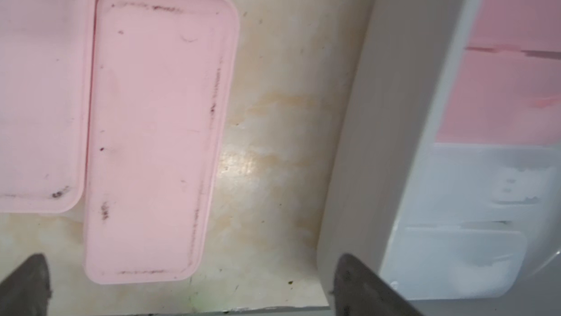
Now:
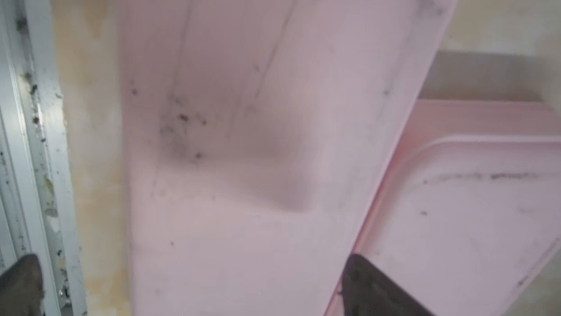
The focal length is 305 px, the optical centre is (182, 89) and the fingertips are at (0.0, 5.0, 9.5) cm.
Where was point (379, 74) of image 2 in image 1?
out of view
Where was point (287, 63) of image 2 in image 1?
out of view
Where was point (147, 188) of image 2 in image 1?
out of view
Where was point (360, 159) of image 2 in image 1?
out of view
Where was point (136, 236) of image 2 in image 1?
out of view
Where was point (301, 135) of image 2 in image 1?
out of view
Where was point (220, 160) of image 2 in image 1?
out of view
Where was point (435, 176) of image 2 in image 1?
[118, 1]
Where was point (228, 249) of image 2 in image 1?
out of view
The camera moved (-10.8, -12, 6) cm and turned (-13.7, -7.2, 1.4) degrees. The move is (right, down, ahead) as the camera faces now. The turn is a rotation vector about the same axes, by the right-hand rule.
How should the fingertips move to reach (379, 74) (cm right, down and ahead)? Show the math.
Match in image 1: out of view, so can't triangulate
Depth ~ 9.0 cm
Right of the camera = (x - centre x) * depth / focal length = (379 - 182) * 9.0 / 305 = 5.8 cm
Down from the camera = (y - centre y) * depth / focal length = (74 - 89) * 9.0 / 305 = -0.4 cm
From the fingertips = (right, down, depth) - fingertips = (5.8, -0.4, 9.0) - (0.0, 5.0, 9.5) = (5.8, -5.4, -0.5) cm
Between the fingers? no
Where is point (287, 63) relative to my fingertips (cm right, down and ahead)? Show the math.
Match in image 1: out of view, so can't triangulate
Depth ~ 8.8 cm
Right of the camera = (x - centre x) * depth / focal length = (287 - 182) * 8.8 / 305 = 3.0 cm
Down from the camera = (y - centre y) * depth / focal length = (63 - 89) * 8.8 / 305 = -0.8 cm
From the fingertips = (right, down, depth) - fingertips = (3.0, -0.8, 8.8) - (0.0, 5.0, 9.5) = (3.0, -5.8, -0.7) cm
Between the fingers? no
